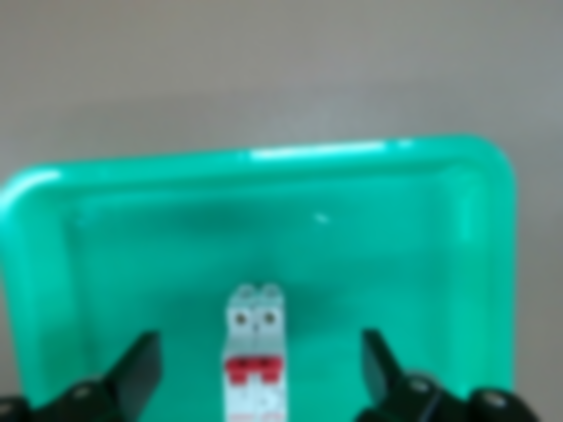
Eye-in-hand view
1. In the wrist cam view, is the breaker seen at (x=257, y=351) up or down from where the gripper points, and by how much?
Target offset 2.1 centimetres down.
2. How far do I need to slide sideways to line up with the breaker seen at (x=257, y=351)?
For the breaker seen at (x=257, y=351): 0.4 centimetres to the left.
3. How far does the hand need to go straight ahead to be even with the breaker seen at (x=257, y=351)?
Something like 2.4 centimetres.
